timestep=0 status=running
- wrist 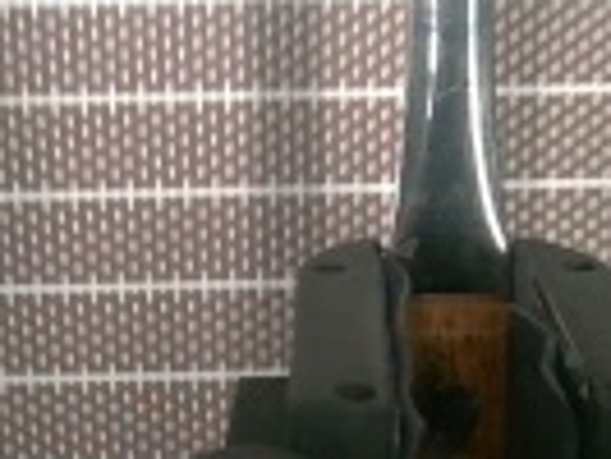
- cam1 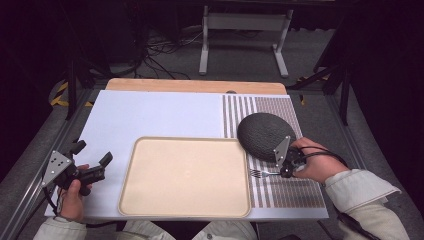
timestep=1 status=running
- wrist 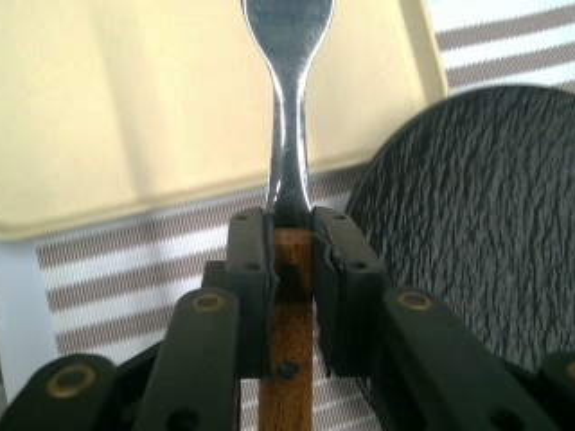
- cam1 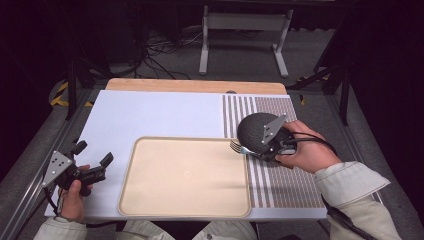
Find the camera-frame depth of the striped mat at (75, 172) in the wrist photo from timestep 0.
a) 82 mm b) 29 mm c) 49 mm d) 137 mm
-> d
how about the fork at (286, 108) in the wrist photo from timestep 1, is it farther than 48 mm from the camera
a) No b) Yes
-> b
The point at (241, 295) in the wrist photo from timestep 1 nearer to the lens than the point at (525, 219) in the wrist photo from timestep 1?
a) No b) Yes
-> b
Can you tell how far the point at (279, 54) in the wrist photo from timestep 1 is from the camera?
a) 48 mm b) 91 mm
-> b
